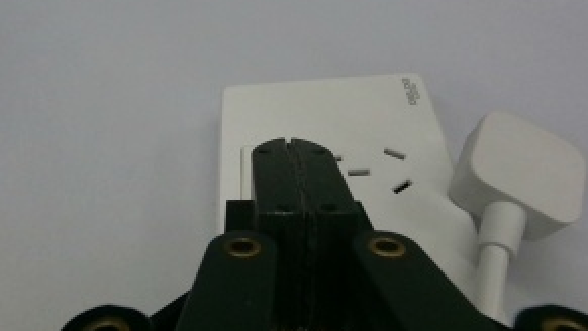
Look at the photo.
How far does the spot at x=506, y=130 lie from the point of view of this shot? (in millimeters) 154 millimeters
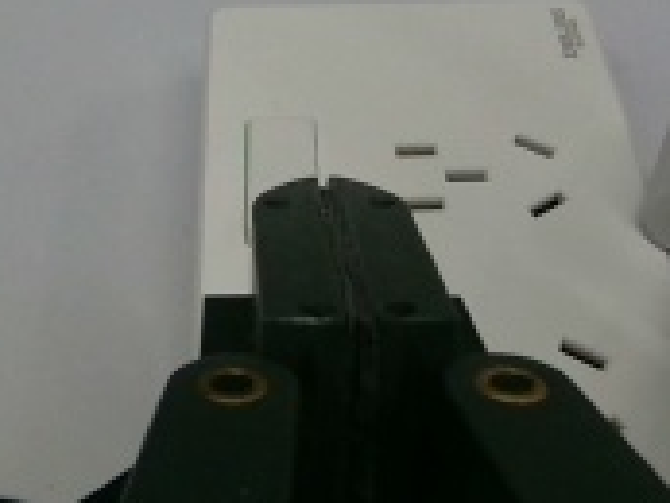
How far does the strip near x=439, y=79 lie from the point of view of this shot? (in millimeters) 176 millimeters
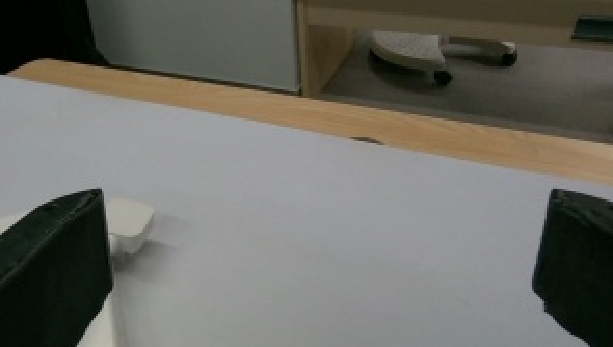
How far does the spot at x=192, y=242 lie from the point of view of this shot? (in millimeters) 333 millimeters
